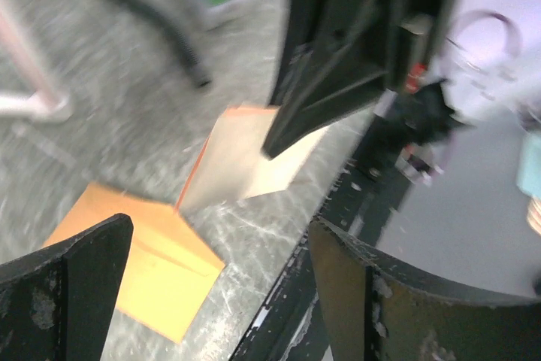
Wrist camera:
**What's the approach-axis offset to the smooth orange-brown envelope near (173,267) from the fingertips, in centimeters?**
11.2cm in the pointing direction.

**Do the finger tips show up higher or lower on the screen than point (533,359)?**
The finger tips are higher in the picture.

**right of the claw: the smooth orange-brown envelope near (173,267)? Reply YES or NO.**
NO

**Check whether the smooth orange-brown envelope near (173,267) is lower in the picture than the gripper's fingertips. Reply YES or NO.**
YES.

